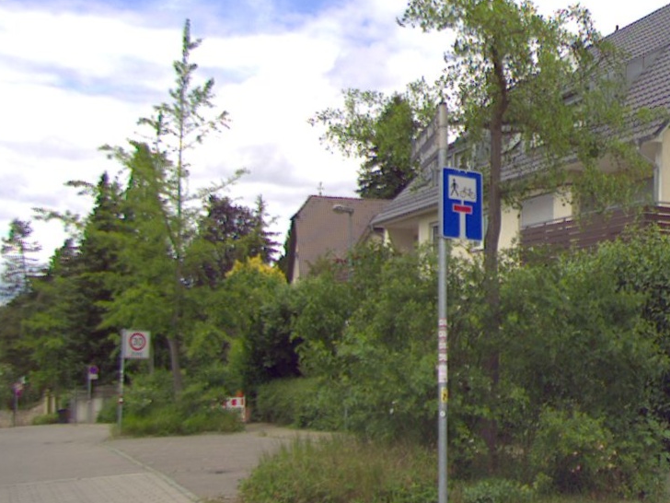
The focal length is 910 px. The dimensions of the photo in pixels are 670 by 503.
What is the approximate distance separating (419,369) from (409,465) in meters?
0.87

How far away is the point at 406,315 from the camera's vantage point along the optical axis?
10.0 m

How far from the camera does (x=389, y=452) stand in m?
8.77

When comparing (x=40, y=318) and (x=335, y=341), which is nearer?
(x=335, y=341)

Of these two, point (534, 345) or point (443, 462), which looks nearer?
point (443, 462)

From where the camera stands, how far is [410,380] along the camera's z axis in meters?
8.91

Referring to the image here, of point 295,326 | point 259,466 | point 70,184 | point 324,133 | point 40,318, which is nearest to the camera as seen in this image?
point 259,466

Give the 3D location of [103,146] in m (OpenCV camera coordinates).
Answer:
(-7.48, -3.29, 33.05)

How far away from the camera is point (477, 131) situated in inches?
357

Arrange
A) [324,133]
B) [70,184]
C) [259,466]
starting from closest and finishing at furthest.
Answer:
[259,466], [324,133], [70,184]

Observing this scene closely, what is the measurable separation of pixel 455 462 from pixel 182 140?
83.2 feet

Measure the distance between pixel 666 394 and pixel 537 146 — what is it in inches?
191

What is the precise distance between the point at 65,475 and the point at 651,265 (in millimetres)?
9478

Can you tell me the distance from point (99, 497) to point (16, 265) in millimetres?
75521

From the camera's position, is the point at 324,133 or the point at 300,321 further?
the point at 324,133

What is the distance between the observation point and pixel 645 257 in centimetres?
1238

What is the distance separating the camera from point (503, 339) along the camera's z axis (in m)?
9.15

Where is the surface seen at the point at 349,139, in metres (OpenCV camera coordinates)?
(0.20, -1.28, 11.33)

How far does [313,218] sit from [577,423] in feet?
183

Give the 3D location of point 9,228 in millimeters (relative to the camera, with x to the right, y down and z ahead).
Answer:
(-26453, -1544, 83901)

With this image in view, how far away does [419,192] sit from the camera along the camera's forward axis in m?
10.1

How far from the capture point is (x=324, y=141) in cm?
1168

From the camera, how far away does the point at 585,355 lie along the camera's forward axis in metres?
9.26
